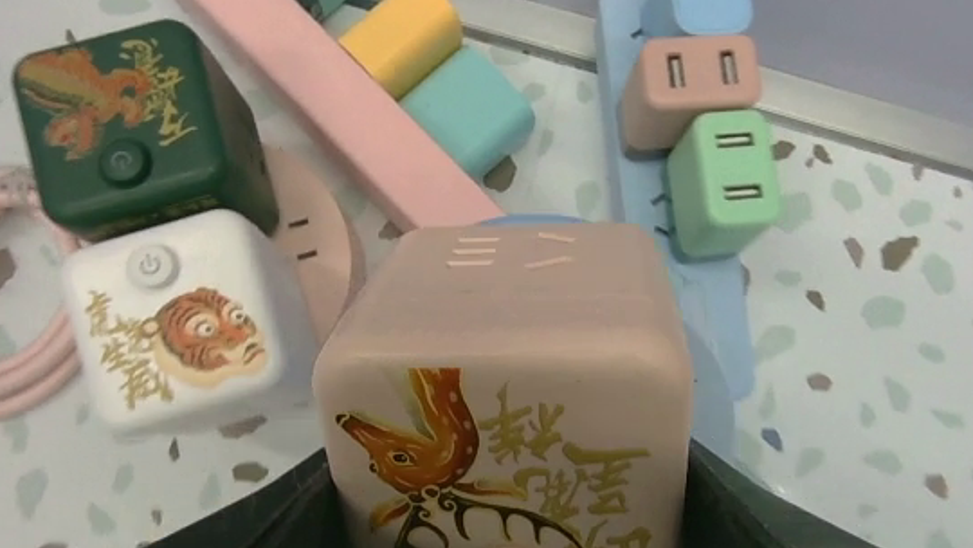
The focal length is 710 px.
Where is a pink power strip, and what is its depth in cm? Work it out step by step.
Pixel: (301, 54)
Edge pixels: (292, 103), (344, 51)
Apparent span = sqrt((344 - 292)^2 + (103 - 51)^2) = 74 px
Real span ≈ 2.7 cm
Depth = focal length * real span / apparent span = 710 * 2.7 / 74 = 25.9 cm
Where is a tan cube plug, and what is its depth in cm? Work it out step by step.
Pixel: (503, 406)
Edge pixels: (321, 423), (691, 423)
Apparent span = 691 - 321 = 370 px
Real span ≈ 5.3 cm
Depth = focal length * real span / apparent span = 710 * 5.3 / 370 = 10.2 cm
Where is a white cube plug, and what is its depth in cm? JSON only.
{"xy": [168, 325], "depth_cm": 20.1}
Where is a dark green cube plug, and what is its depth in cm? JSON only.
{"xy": [123, 119], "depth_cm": 20.6}
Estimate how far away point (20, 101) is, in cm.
20.6
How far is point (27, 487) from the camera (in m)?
0.28
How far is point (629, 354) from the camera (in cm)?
9.6
